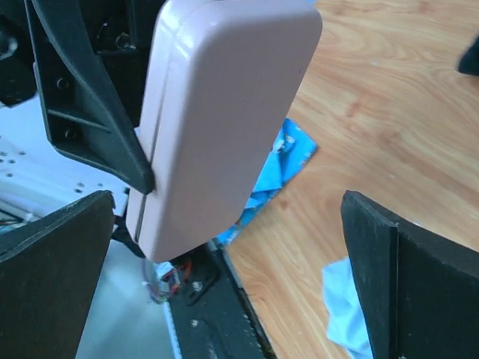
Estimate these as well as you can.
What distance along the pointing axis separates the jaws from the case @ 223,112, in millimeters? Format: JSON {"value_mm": 36}
